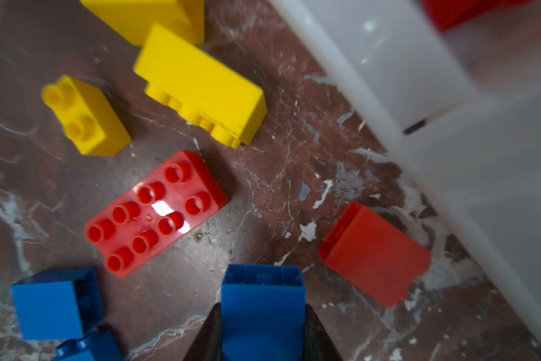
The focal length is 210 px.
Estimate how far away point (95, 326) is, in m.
0.127
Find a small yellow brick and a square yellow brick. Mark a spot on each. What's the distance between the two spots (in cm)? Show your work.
Small yellow brick: pixel (131, 16), depth ~ 9.0 cm
Square yellow brick: pixel (93, 127), depth ~ 10.1 cm
Gap in the image plane ~ 4.7 cm
Depth gap = 10.1 - 9.0 = 1.1 cm
Total distance = sqrt(gap in the image plane**2 + depth gap**2) = sqrt(4.7**2 + 1.1**2) = 4.8 cm
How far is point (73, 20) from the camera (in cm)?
11.5
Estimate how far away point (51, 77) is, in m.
0.120
